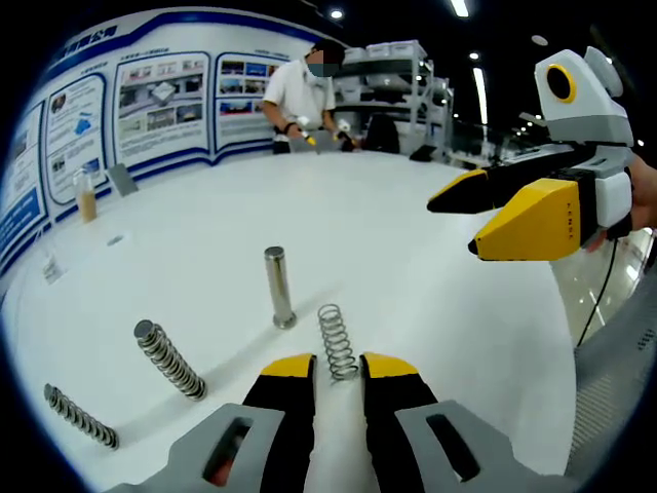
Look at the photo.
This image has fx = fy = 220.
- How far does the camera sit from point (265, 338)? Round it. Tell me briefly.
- Measured from the camera, point (265, 338) is 0.13 meters away.
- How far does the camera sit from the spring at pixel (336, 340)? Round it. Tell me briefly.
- Measured from the camera, the spring at pixel (336, 340) is 0.14 meters away.
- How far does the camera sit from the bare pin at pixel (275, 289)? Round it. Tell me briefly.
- Measured from the camera, the bare pin at pixel (275, 289) is 0.13 meters away.
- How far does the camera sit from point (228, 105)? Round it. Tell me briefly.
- Measured from the camera, point (228, 105) is 1.63 meters away.
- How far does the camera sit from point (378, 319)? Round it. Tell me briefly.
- Measured from the camera, point (378, 319) is 0.15 meters away.
